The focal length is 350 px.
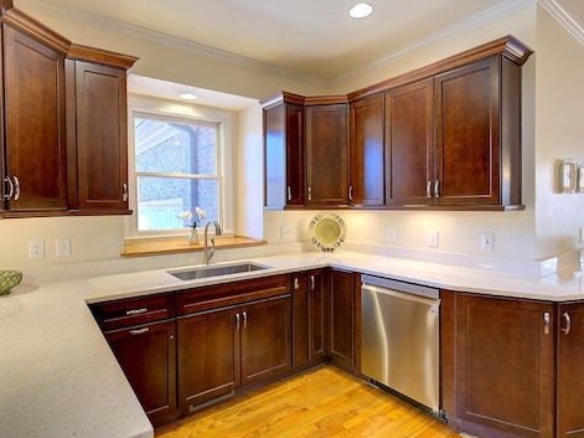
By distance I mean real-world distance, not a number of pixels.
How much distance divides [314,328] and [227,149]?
1881 mm

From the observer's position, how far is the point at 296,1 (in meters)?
2.32

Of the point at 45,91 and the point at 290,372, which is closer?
the point at 45,91

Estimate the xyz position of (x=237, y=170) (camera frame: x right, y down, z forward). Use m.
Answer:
(-0.57, -0.50, 3.58)

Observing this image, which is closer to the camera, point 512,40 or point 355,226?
point 512,40

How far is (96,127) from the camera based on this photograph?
2.14 meters

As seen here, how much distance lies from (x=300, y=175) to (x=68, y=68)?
189 centimetres

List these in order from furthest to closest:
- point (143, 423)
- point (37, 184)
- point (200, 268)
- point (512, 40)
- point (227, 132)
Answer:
1. point (227, 132)
2. point (200, 268)
3. point (512, 40)
4. point (37, 184)
5. point (143, 423)

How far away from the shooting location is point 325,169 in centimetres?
322

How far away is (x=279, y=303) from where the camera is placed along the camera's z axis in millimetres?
2716

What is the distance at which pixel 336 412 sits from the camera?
2410 millimetres

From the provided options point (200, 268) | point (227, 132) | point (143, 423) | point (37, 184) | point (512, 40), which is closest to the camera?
point (143, 423)

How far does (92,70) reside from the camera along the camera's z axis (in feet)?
6.93

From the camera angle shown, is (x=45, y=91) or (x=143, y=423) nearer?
(x=143, y=423)

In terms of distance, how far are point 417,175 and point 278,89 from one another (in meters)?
1.64

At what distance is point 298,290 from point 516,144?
1.82 meters

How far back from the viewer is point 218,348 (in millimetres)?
2406

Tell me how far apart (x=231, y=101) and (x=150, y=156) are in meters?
0.90

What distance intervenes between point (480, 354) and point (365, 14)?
7.67 ft

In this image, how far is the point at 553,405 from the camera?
6.48 ft

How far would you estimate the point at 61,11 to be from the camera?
228 centimetres

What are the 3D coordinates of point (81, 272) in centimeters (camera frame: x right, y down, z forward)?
(-146, 37, 238)

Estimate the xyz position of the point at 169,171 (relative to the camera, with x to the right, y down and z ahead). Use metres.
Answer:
(-1.13, -0.43, 3.18)
